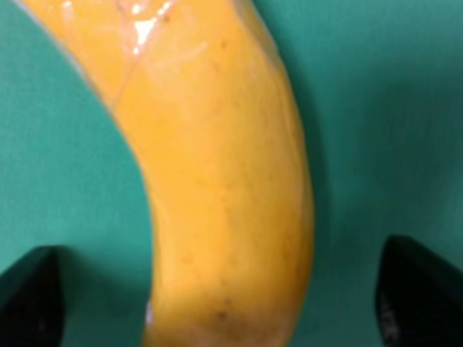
fingertips to the banana: 6.6 cm
